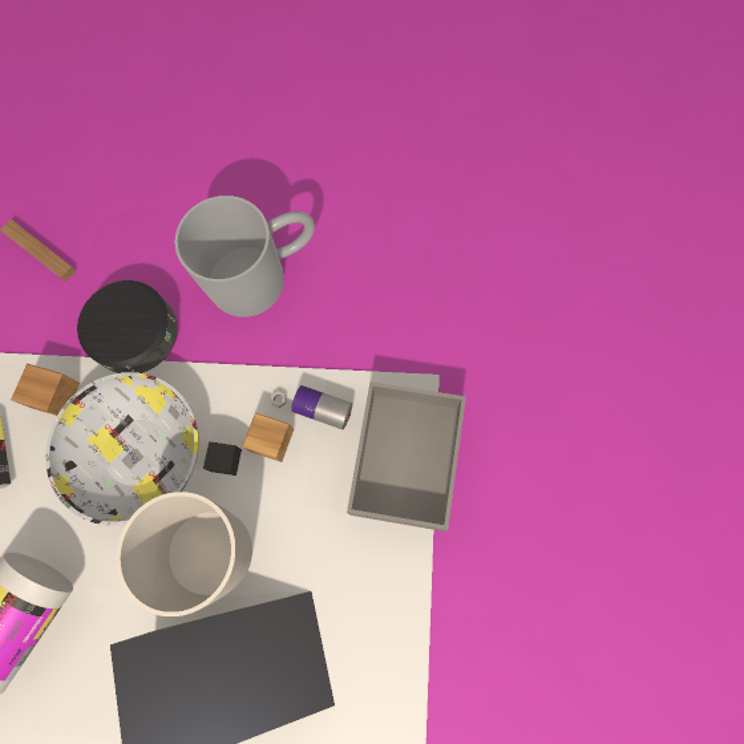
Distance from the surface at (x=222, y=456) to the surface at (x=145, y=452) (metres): 0.081m
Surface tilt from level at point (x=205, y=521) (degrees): 1 deg
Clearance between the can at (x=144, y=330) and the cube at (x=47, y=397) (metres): 0.026m
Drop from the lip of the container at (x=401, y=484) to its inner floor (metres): 0.034m
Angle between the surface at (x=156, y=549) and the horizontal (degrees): 85 deg
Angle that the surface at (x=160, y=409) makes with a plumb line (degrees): 57 deg
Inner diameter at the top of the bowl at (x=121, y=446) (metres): 0.127m
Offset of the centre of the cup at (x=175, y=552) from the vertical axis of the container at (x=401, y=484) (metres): 0.193m
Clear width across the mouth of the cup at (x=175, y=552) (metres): 0.083m
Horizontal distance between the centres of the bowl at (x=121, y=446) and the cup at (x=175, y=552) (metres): 0.115m
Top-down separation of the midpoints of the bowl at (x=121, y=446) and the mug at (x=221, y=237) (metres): 0.193m
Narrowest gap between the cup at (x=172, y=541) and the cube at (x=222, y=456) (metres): 0.029m
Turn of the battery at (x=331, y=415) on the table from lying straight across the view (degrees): 20 deg
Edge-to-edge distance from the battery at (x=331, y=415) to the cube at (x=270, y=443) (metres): 0.013m
